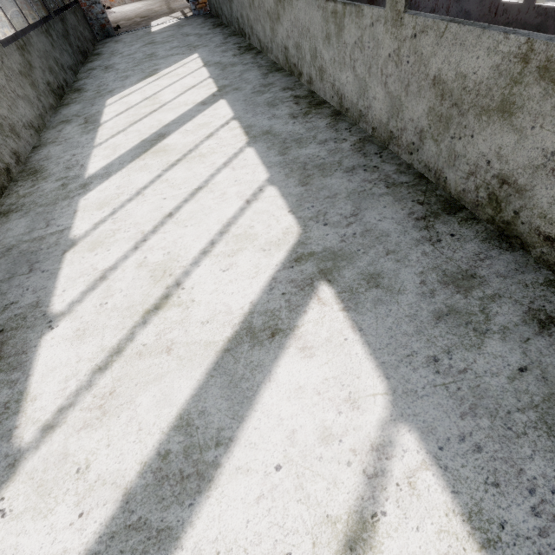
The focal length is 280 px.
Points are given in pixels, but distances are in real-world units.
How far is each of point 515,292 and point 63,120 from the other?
17.8 ft

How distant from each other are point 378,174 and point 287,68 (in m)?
2.84

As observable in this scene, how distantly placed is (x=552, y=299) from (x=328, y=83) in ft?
8.98

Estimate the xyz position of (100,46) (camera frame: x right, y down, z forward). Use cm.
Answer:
(-478, -623, 748)

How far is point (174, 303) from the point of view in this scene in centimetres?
156

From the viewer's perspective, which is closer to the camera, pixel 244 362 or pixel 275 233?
pixel 244 362

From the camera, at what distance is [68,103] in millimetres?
4438

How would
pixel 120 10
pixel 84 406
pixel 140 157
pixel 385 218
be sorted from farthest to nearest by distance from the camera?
pixel 120 10 > pixel 140 157 > pixel 385 218 > pixel 84 406

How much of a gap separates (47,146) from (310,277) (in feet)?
12.6

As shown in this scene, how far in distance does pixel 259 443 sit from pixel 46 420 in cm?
99

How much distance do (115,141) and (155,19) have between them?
946cm

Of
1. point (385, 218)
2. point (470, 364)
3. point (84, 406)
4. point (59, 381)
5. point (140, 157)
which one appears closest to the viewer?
point (470, 364)

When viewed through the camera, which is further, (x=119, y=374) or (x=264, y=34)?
(x=264, y=34)

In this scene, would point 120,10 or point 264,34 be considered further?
point 120,10

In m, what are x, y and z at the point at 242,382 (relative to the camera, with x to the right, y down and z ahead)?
(-0.16, 0.47, 1.23)

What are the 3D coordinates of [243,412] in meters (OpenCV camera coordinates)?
(-0.14, 0.56, 1.15)

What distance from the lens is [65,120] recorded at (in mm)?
3904

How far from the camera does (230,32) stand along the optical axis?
20.0 ft

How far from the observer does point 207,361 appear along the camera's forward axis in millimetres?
1316

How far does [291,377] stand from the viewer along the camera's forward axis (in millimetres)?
1210

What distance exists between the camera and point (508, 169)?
138cm

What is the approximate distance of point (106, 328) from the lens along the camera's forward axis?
5.00 ft

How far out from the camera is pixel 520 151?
1301mm
